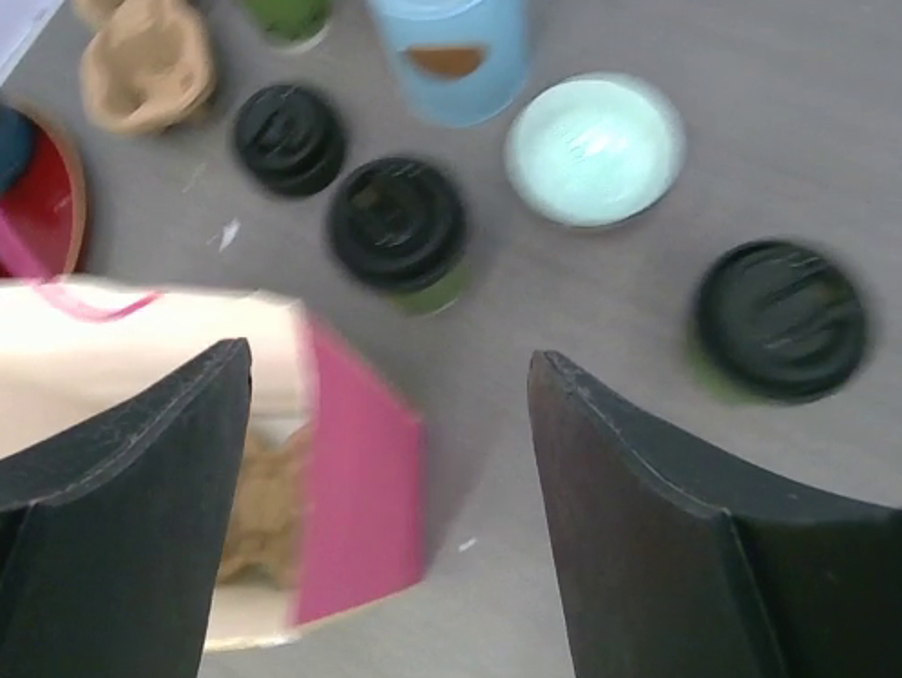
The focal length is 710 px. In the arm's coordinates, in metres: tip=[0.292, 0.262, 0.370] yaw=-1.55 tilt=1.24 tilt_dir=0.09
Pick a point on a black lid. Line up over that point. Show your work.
Black lid: pixel (781, 316)
Going straight down, the gripper lands at: (502, 487)
Gap right in the image ≈ 0.155 m
Gap up in the image ≈ 0.074 m
Image right, in the arm's axes = (cos(yaw), sin(yaw)) = (cos(-1.55), sin(-1.55)) = (0.021, -1.000)
Image up, in the arm's axes = (-sin(yaw), cos(yaw)) = (1.000, 0.021)
Move = gap right × image right + gap up × image up = 0.155 × (0.021, -1.000) + 0.074 × (1.000, 0.021) = (0.077, -0.153) m
Goal = tip + move = (0.292, 0.262) + (0.077, -0.153) = (0.369, 0.109) m
Length of the move = √(0.077² + (-0.153)²) = 0.171 m
Lined up before the move (within 0.02 m)? 0.171 ≥ 0.02, so no
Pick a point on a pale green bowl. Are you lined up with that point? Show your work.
Pale green bowl: pixel (596, 144)
Going straight down, the gripper lands at: (502, 487)
Gap right in the image ≈ 0.081 m
Gap up in the image ≈ 0.236 m
Image right, in the arm's axes = (cos(yaw), sin(yaw)) = (cos(-1.55), sin(-1.55)) = (0.021, -1.000)
Image up, in the arm's axes = (-sin(yaw), cos(yaw)) = (1.000, 0.021)
Move = gap right × image right + gap up × image up = 0.081 × (0.021, -1.000) + 0.236 × (1.000, 0.021) = (0.238, -0.076) m
Goal = tip + move = (0.292, 0.262) + (0.238, -0.076) = (0.530, 0.186) m
Length of the move = √(0.238² + (-0.076)²) = 0.250 m
Lined up (within 0.02 m)? 0.250 ≥ 0.02, so no
